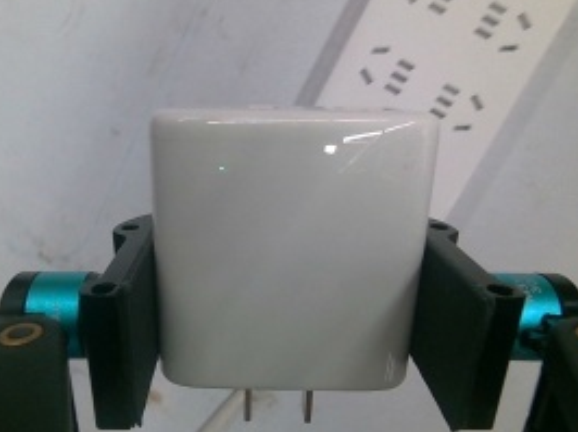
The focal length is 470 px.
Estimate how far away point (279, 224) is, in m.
0.09
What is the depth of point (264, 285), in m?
0.09
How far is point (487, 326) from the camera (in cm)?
7.1
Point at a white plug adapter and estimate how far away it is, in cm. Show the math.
Location: (292, 187)
Edge pixels: (294, 109), (294, 389)
Apparent span = 389 - 109 = 280 px
Actual span ≈ 5.4 cm
Depth = focal length · actual span / apparent span = 470 · 5.4 / 280 = 9.1 cm
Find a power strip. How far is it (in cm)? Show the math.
Location: (448, 42)
Edge pixels: (363, 14), (512, 103)
Apparent span = √((512 - 363)² + (103 - 14)²) = 174 px
Actual span ≈ 8.4 cm
Depth = focal length · actual span / apparent span = 470 · 8.4 / 174 = 22.7 cm
